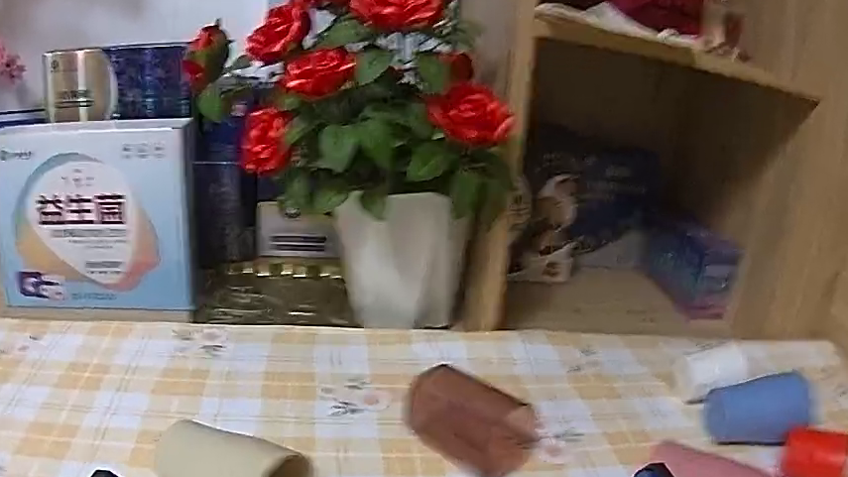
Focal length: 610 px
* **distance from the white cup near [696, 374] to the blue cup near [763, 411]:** 8.9 cm.
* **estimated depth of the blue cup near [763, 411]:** 49.3 cm.
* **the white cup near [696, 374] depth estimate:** 56.8 cm.
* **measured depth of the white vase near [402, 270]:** 67.7 cm.
